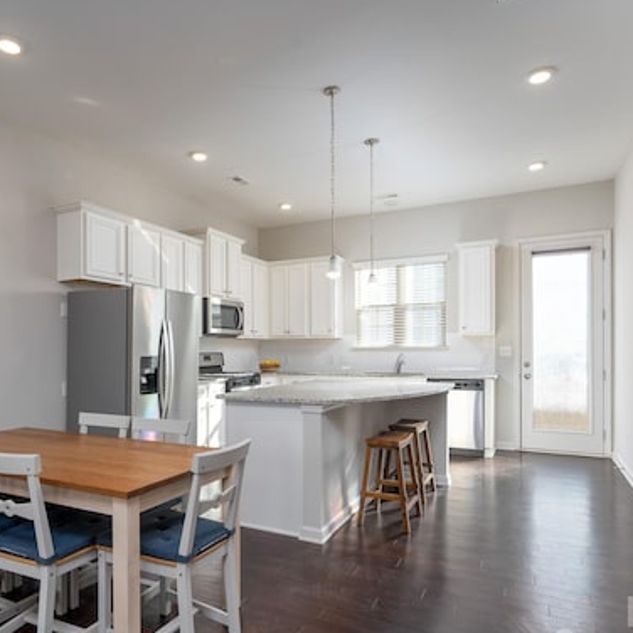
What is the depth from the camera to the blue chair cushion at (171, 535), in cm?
204.5
